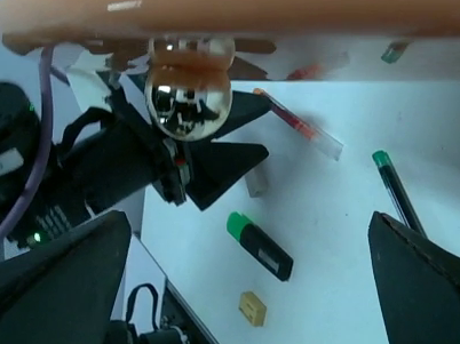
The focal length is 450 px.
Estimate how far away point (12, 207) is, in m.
0.28
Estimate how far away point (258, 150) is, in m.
0.41
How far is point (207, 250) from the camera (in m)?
0.57
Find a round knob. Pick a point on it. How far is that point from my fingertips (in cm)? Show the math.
Where the fingertips would meet: at (249, 222), depth ≈ 14.9 cm
Round knob: at (188, 96), depth ≈ 11.6 cm
Ahead = object depth − fingertip depth = 11.6 − 14.9 = -3.3 cm
Right of the fingertips ≈ -1.4 cm
Down from the fingertips ≈ -3.6 cm
Straight-line distance = √(ahead² + right² + down²) = √((-3.3)² + (-1.4)² + (-3.6)²) = 5.1 cm
